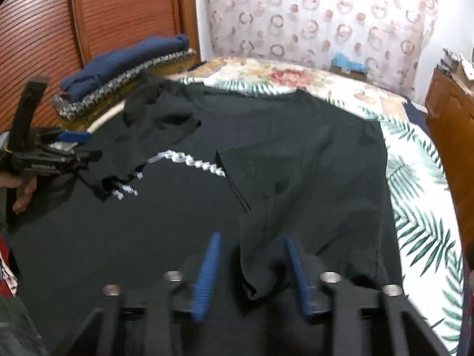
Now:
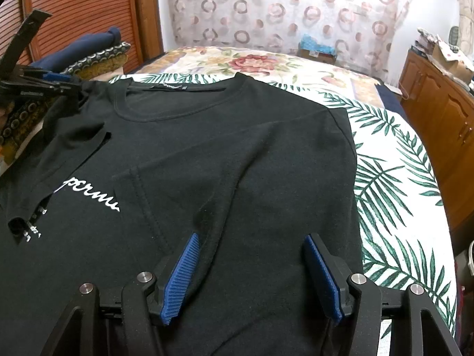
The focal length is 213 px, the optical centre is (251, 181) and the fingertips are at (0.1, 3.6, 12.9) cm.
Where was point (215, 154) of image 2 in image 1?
[296, 143]
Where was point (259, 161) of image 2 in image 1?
[324, 150]
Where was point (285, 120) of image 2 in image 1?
[338, 125]
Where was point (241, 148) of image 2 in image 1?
[312, 139]
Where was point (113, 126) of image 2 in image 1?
[201, 117]
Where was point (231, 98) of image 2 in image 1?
[295, 107]
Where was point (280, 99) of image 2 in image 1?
[332, 110]
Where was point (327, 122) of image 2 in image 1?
[367, 128]
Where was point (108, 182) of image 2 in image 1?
[210, 155]
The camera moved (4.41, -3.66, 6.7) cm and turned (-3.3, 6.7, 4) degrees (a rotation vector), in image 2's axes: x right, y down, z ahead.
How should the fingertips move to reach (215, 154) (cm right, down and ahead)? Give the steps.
Match in image 1: (296, 143)
Lens distortion: small
Without the rotation = (296, 143) rotated by (3.3, -6.7, -4) degrees = (268, 129)
Shift in x = 268 - 215 = 53 px
Pixels from centre = 268 - 251 = 17 px
Depth = (focal length * move right - pixels from centre * move ahead) / shift = (213 * 4.41 - 17 * 6.7) / 53 = (939.33 - 113.9) / 53 = 825.43 / 53 = 15.6 cm
Right of the camera = (x - centre x) * depth / focal length = (215 - 251) * 15.6 / 213 = -2.6 cm
Down from the camera = (y - centre y) * depth / focal length = (154 - 181) * 15.6 / 213 = -2.0 cm
Offset = (right, down, depth) - fingertips = (-2.6, -2.0, 15.6) - (0.1, 3.6, 12.9) = (-2.7, -5.6, 2.7) cm
Is that point where the fingertips would close? no
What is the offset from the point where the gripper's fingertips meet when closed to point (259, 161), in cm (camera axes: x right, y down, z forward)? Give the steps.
Match in image 1: (324, 150)
Lens distortion: too large to triangulate
Depth by eye ~ 15.1 cm
Right of the camera = (x - centre x) * depth / focal length = (259 - 251) * 15.1 / 213 = 0.6 cm
Down from the camera = (y - centre y) * depth / focal length = (161 - 181) * 15.1 / 213 = -1.4 cm
Offset = (right, down, depth) - fingertips = (0.6, -1.4, 15.1) - (0.1, 3.6, 12.9) = (0.5, -5.0, 2.2) cm
Is that point where the fingertips would close? no
